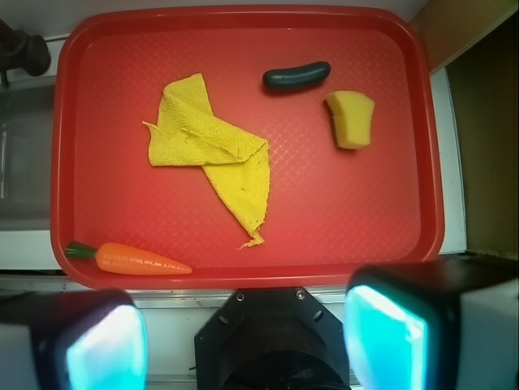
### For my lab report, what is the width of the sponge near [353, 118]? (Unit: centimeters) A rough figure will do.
The sponge near [353, 118]: about 4 centimeters.

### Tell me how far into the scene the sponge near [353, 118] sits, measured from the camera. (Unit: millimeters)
It's roughly 257 millimeters from the lens.

